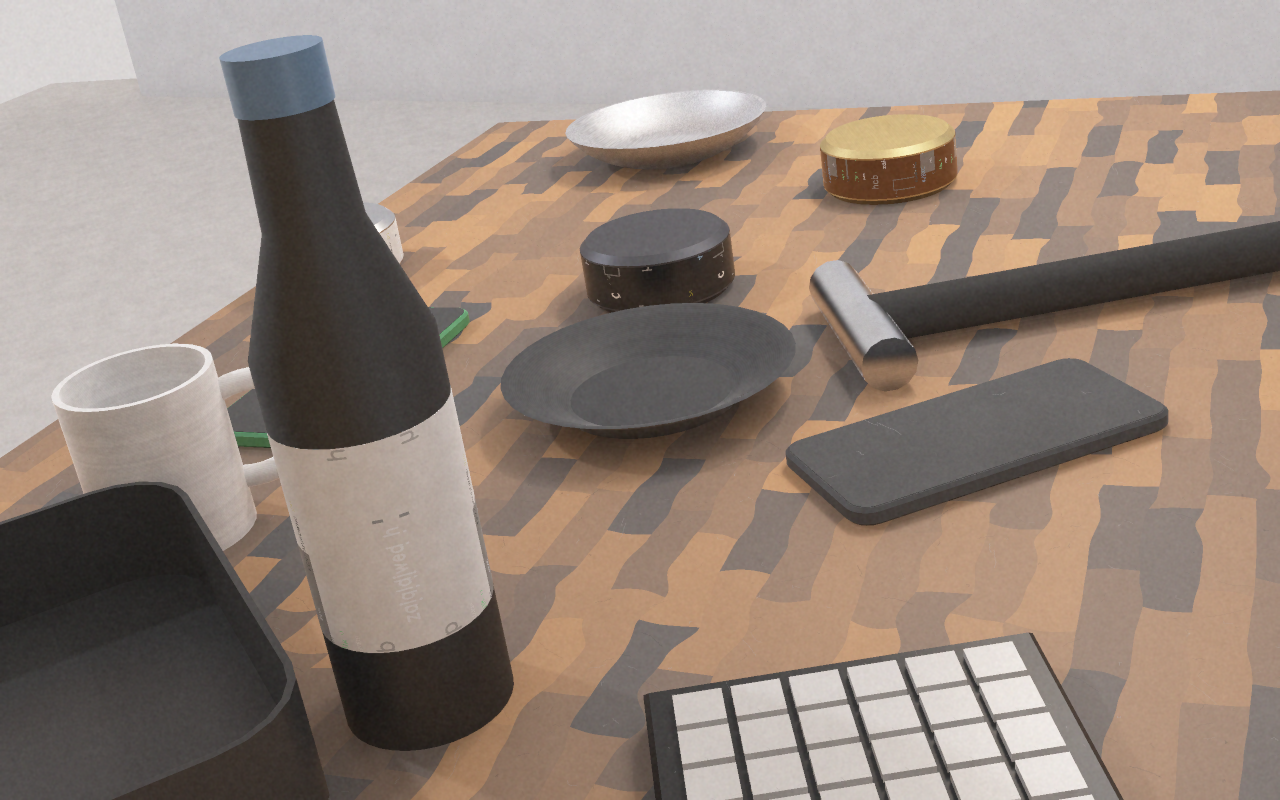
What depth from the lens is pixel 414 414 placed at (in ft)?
1.54

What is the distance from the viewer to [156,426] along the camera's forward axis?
2.051ft

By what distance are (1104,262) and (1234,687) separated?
1.027 ft

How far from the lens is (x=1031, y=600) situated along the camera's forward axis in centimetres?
53.9

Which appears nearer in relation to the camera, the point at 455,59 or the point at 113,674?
the point at 113,674

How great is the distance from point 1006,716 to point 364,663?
0.673 ft

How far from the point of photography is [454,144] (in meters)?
4.65

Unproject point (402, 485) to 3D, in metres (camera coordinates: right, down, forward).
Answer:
(-0.074, 0.027, 0.472)

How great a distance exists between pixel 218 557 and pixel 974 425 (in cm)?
31.3

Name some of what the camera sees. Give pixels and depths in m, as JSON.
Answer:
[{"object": "bowl", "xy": [667, 127], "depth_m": 1.152}, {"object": "phone", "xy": [972, 439], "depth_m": 0.635}]

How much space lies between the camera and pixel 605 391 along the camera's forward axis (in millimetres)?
742

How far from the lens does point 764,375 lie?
707 millimetres

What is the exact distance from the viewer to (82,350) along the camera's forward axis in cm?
346.4

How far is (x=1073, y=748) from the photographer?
44.4 cm

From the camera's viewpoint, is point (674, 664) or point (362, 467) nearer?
point (362, 467)

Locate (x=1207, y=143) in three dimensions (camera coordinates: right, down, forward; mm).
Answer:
(359, -162, 961)

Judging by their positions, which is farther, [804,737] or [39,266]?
[39,266]

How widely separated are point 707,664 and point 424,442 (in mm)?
134
